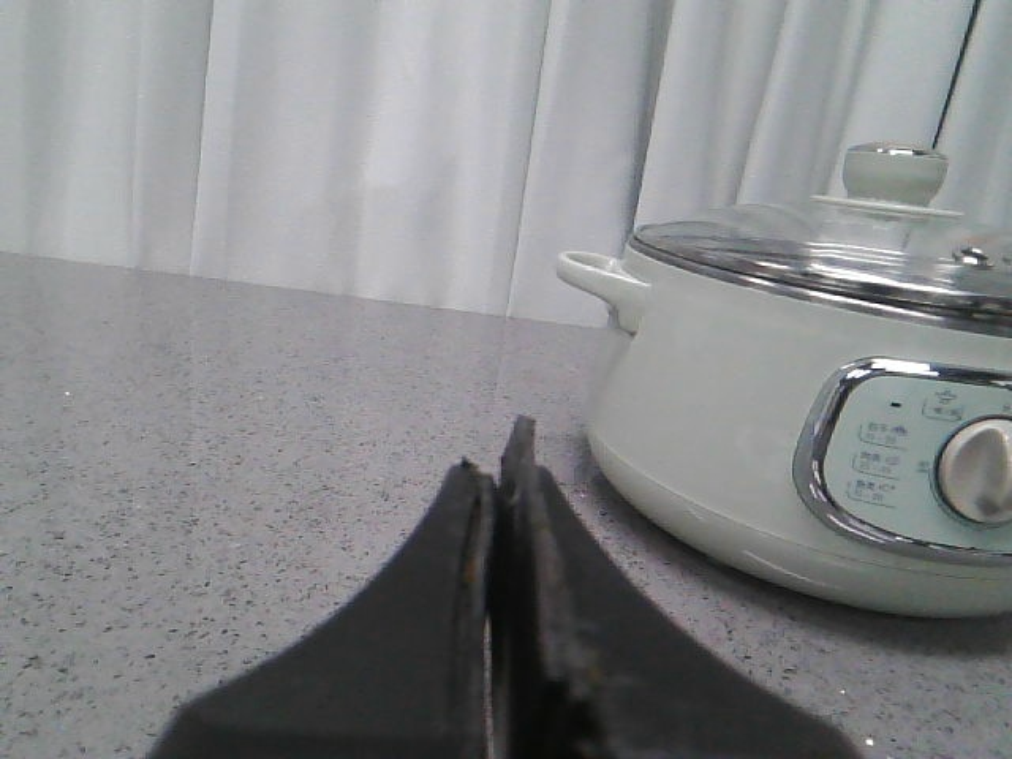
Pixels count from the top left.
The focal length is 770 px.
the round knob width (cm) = 2.7
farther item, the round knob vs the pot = round knob
